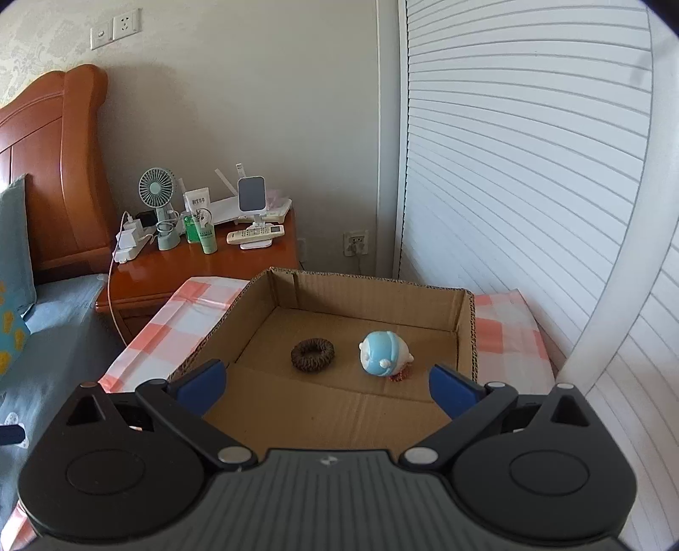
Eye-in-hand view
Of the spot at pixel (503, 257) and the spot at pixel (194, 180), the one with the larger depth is the spot at pixel (194, 180).
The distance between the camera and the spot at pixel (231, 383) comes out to 0.318 meters.
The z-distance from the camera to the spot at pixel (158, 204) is 0.693 meters.
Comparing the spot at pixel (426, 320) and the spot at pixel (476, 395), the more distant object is the spot at pixel (426, 320).
